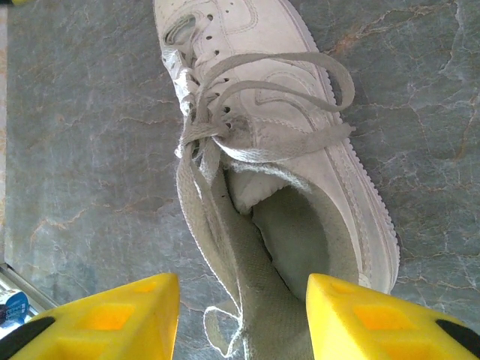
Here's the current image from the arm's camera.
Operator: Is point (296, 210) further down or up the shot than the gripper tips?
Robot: up
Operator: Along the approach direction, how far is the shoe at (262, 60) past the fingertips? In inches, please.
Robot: 5 inches
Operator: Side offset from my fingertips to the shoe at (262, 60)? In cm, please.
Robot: right: 1 centimeter
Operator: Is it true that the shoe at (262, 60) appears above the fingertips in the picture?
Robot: yes
